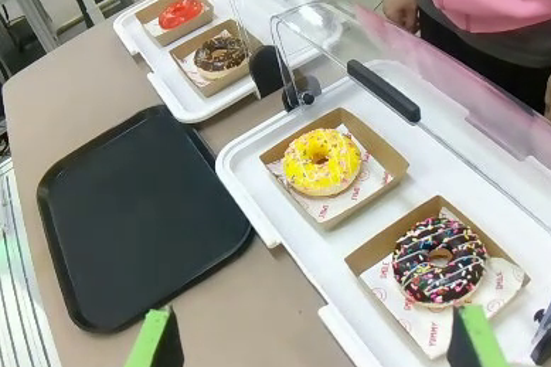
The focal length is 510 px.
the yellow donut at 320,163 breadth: 9.2 cm
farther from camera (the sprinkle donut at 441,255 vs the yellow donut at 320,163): the yellow donut
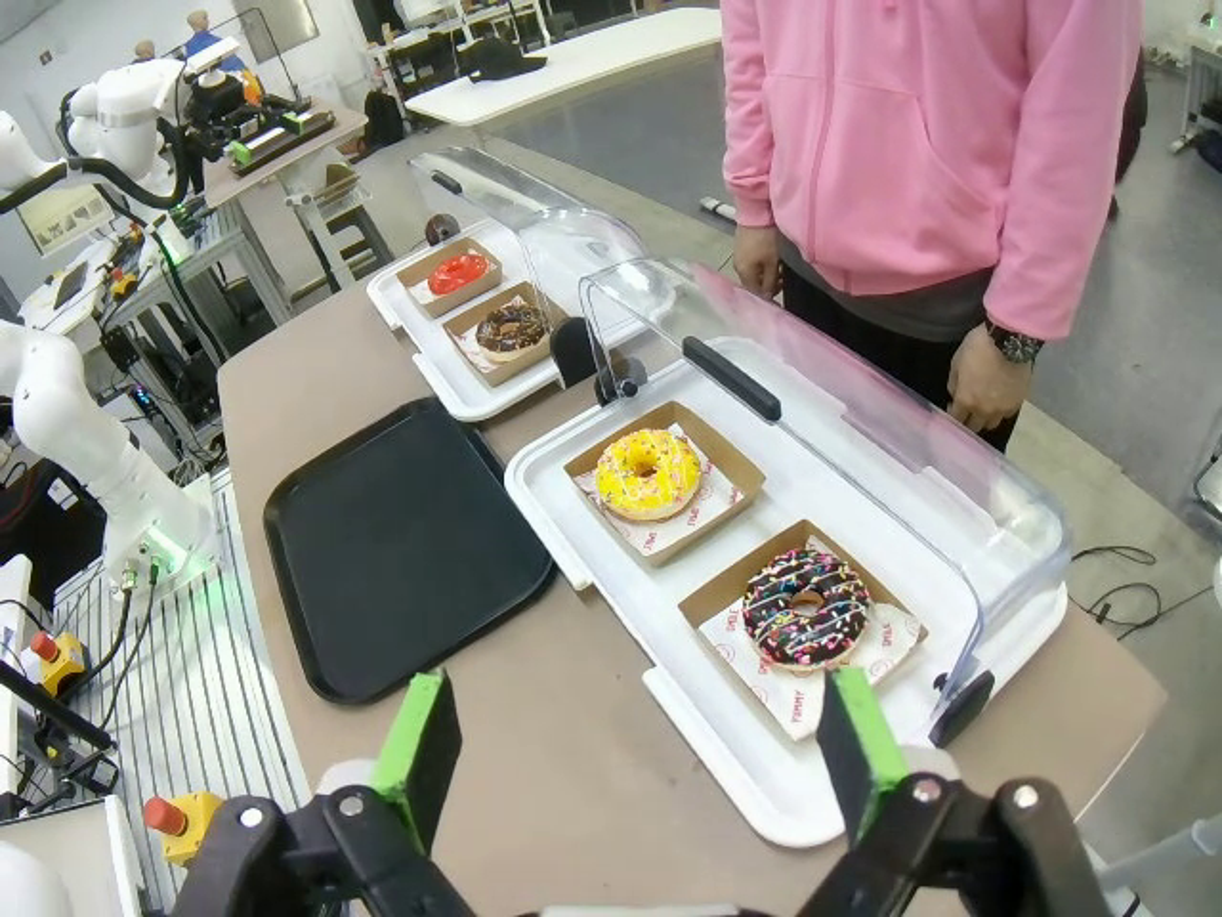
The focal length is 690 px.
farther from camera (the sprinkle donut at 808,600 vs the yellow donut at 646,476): the yellow donut
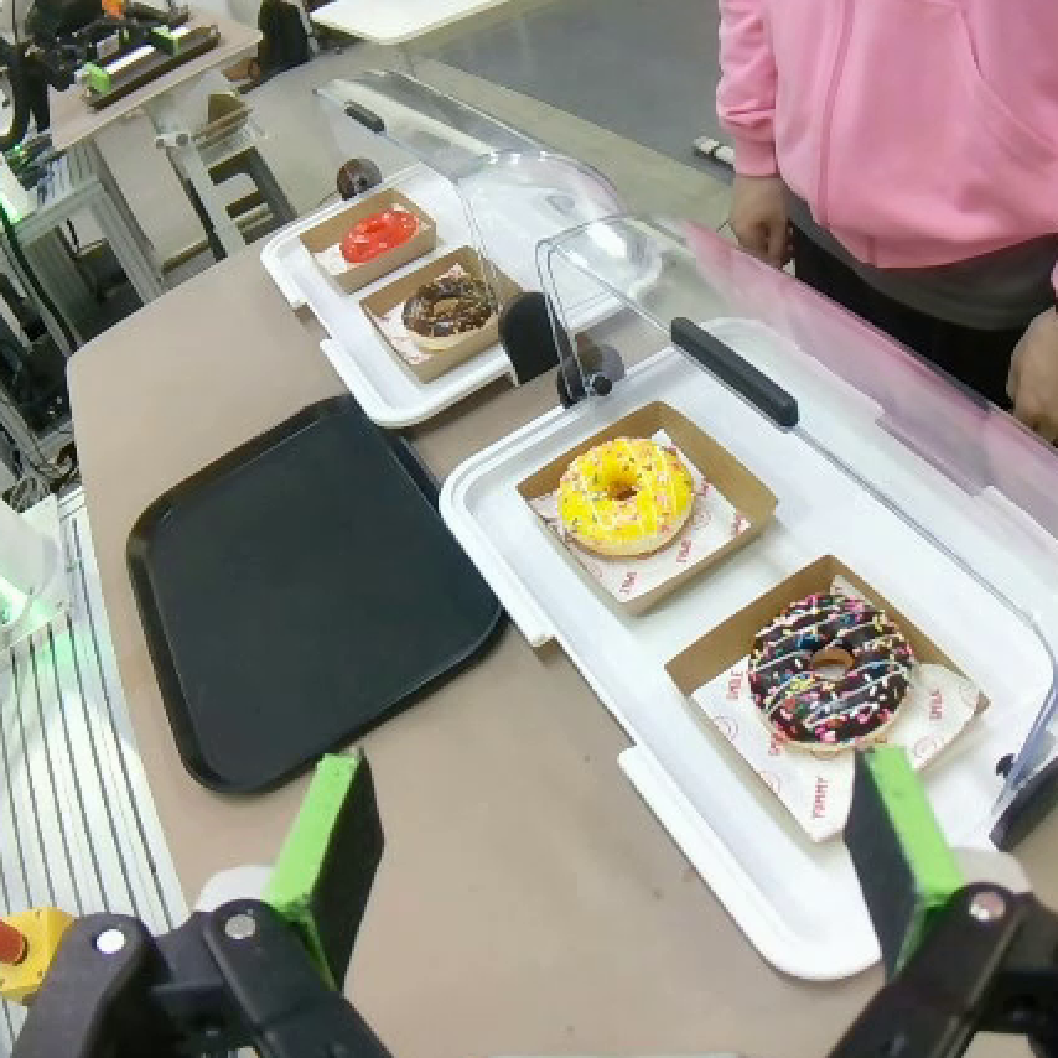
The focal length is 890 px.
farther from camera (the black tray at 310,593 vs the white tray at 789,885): the black tray
